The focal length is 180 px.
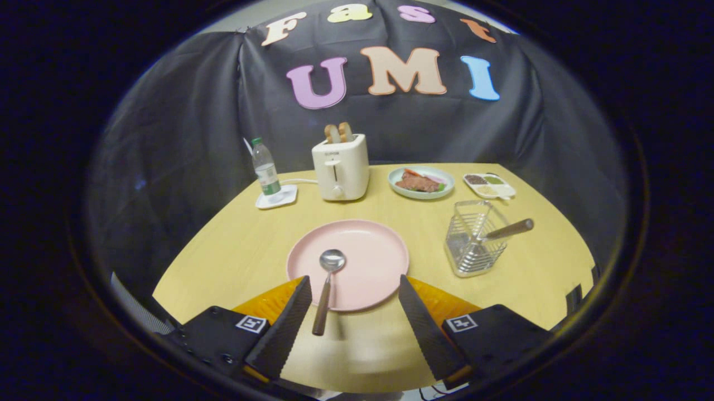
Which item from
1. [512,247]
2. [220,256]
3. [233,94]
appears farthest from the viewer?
[233,94]

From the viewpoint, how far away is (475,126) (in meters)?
0.654

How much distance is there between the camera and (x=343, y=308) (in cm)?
21.6

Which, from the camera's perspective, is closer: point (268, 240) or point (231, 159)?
point (268, 240)

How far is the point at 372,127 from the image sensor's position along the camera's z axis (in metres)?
0.761

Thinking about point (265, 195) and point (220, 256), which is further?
point (265, 195)

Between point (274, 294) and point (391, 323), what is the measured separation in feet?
0.579

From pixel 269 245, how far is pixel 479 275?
0.423 meters

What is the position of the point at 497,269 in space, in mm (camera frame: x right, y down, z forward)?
(245, 126, 241)

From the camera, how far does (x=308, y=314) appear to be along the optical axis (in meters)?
0.216

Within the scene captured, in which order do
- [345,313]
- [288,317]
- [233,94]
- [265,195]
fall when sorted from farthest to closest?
[233,94] → [265,195] → [345,313] → [288,317]

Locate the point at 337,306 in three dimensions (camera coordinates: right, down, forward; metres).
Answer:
(-0.034, 0.163, 0.226)

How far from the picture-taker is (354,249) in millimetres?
332

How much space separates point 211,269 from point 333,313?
11.85 inches

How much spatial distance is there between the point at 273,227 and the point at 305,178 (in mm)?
361

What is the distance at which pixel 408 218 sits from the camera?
1.367 feet

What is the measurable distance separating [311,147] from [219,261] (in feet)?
2.382

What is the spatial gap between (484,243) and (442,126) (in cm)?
73.5

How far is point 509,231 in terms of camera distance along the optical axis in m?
0.154

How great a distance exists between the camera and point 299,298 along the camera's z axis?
0.360ft

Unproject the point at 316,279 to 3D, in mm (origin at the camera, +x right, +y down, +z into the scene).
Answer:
(-73, 135, 273)

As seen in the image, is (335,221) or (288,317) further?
(335,221)

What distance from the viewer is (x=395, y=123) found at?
2.410 ft
